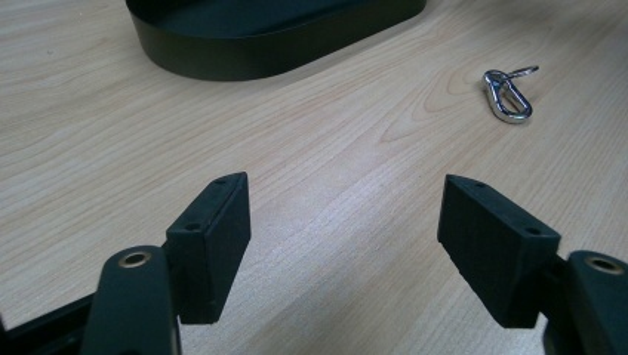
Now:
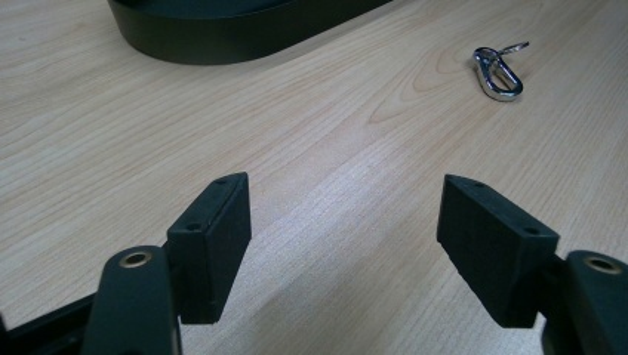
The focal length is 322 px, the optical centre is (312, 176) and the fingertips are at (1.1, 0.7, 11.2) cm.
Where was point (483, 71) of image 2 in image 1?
[493, 93]
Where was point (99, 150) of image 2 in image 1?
[121, 162]
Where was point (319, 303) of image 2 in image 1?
[332, 320]
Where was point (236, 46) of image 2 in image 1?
[253, 64]
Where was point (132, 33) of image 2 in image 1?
[153, 48]
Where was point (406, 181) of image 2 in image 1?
[417, 201]
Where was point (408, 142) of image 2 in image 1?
[419, 162]
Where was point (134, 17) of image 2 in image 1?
[154, 33]
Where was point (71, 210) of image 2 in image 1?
[94, 221]
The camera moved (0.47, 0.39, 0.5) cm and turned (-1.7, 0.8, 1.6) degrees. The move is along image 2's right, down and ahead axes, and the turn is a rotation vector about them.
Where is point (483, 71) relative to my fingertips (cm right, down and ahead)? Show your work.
Same point in image 1: (493, 93)
Lens distortion: small
Without the rotation = (493, 93) rotated by (1.7, -0.8, -1.6) degrees = (486, 78)
Parallax in y = 78 − 71 = 7 px, too small to triangulate
Depth ≈ 20.8 cm
Right of the camera ≈ 11.2 cm
Down from the camera ≈ -6.9 cm
From the fingertips = (right, down, depth) − fingertips = (11.2, -6.9, 20.8) − (1.1, 0.7, 11.2) = (10.1, -7.6, 9.6) cm
Between the fingers? no
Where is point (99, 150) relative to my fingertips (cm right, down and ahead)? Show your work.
Same point in image 1: (121, 162)
Lens distortion: small
Without the rotation = (121, 162) rotated by (1.7, -0.8, -1.6) degrees = (114, 158)
Parallax in x = 114 − 99 = 15 px
Pixels from centre = 114 − 312 = -198 px
Depth = (focal length × move right − pixels from centre × move ahead) / parallax = (322 × 0.47 − (-198) × 0.5) / 15 = (151.34 − (-99)) / 15 = 250.34 / 15 = 16.7 cm
Right of the camera ≈ -11.2 cm
Down from the camera ≈ -1.4 cm
From the fingertips = (right, down, depth) − fingertips = (-11.2, -1.4, 16.7) − (1.1, 0.7, 11.2) = (-12.3, -2.1, 5.5) cm
Between the fingers? no
